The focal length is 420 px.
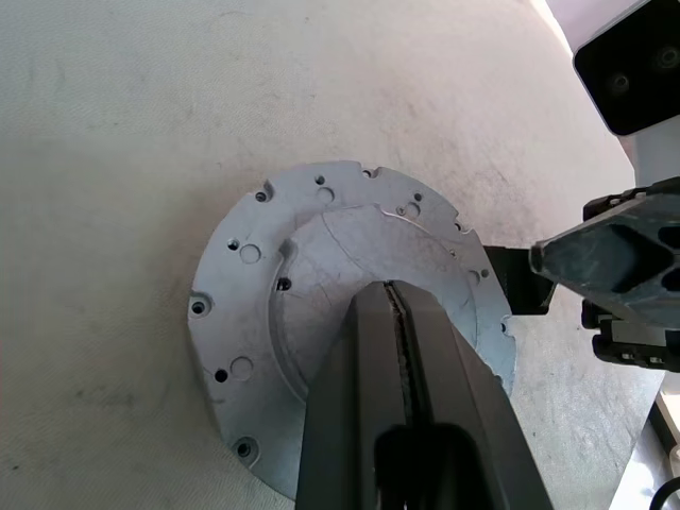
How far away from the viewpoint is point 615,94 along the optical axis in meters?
0.143

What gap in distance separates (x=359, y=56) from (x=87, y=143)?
0.135 meters

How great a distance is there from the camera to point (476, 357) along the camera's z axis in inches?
2.75

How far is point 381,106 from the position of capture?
7.83 inches

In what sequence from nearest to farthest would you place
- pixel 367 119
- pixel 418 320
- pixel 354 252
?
pixel 418 320 < pixel 354 252 < pixel 367 119

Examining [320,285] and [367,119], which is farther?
[367,119]

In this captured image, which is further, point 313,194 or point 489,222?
point 489,222

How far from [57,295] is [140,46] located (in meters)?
0.083

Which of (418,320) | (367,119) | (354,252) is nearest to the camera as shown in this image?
(418,320)

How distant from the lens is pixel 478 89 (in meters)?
0.269

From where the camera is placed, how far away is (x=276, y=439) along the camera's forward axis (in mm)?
91

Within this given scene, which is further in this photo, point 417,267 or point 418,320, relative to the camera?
point 417,267

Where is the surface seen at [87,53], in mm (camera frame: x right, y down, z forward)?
(-74, -59, 119)

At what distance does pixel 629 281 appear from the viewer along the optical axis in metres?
0.093

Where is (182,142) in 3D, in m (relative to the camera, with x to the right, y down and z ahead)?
(-0.049, -0.036, 0.129)

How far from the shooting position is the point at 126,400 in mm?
102

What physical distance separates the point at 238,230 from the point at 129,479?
0.212 feet

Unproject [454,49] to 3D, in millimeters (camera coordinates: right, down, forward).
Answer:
(73, -134, 267)

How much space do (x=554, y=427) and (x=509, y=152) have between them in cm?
16.5

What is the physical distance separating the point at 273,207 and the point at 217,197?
0.032 m

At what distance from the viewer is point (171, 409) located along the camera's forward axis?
108mm

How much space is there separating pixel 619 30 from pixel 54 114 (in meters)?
0.173

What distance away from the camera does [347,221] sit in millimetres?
116
